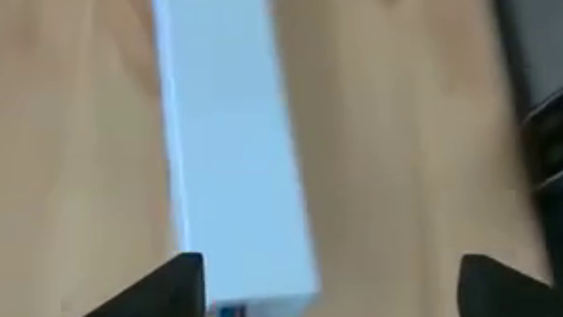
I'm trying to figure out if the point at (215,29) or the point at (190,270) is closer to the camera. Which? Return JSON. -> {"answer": "point at (190,270)"}
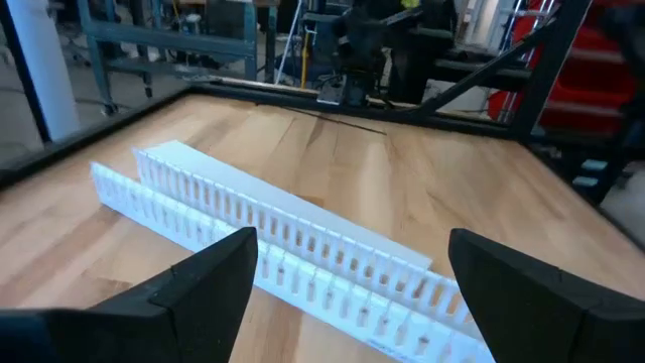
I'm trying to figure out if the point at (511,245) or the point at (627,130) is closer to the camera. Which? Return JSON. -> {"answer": "point at (511,245)"}
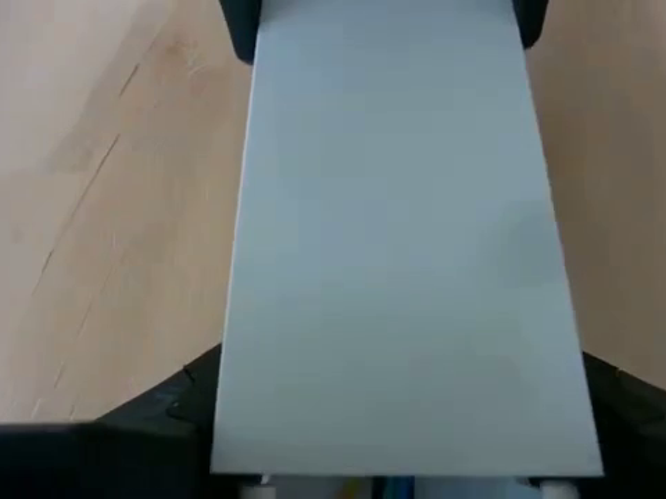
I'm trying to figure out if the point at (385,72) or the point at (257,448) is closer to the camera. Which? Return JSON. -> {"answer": "point at (257,448)"}
